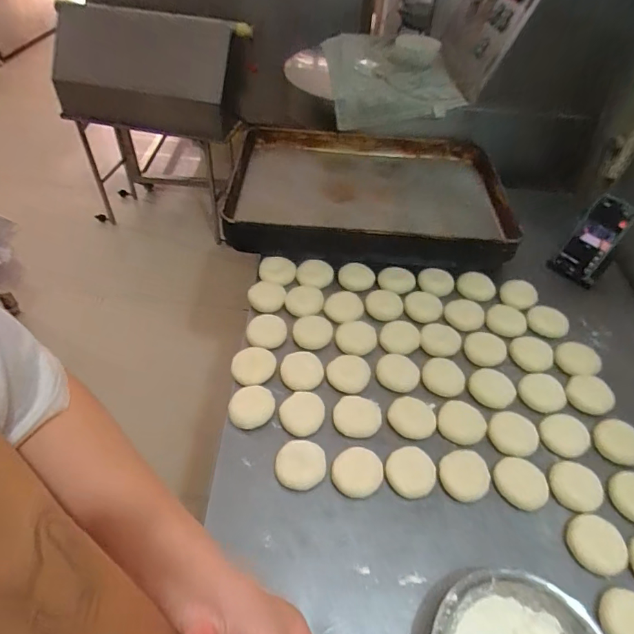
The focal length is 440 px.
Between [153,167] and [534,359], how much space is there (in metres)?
2.149

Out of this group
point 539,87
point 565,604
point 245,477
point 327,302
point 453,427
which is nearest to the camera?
point 565,604

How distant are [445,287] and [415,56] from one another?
751 mm

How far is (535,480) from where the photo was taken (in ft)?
1.905

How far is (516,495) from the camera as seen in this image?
0.588m

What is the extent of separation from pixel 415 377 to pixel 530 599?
12.59 inches

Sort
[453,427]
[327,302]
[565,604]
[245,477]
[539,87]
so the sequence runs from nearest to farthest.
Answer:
[565,604], [245,477], [453,427], [327,302], [539,87]

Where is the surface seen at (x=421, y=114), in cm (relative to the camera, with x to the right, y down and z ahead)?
(25.9, -50.2, 108.6)

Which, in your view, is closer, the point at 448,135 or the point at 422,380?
the point at 422,380

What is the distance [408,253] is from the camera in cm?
87.3

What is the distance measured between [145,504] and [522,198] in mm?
1152

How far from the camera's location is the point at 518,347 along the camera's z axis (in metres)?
0.776

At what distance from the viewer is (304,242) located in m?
0.883

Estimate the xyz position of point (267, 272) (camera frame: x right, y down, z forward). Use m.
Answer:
(-0.096, -0.087, 0.854)

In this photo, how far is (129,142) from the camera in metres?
2.188

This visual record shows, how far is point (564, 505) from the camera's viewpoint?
1.950 ft

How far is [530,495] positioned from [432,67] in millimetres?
1074

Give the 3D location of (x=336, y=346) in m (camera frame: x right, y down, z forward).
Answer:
(0.034, 0.051, 0.760)

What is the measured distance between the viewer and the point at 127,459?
1.180ft

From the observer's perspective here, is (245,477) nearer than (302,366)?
Yes

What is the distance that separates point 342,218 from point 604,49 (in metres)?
0.715

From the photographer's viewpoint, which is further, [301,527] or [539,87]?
[539,87]

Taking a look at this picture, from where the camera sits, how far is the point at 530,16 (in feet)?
3.098
